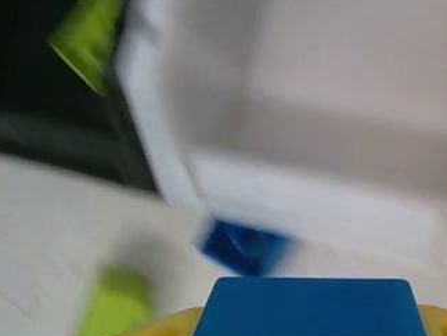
When the white container seen at (320, 97) and point (137, 87) are compared by distance to the camera, the closer is point (137, 87).
When point (155, 115) and point (115, 276) are compared by distance to the camera, the closer is point (155, 115).
When point (292, 288) and point (348, 161) are compared by distance to the camera, the closer is point (292, 288).
When point (71, 235) and point (266, 284) are compared by distance to the camera, the closer is point (266, 284).
The vector from point (266, 284) to the white container seen at (320, 97) has a length of 161 mm.
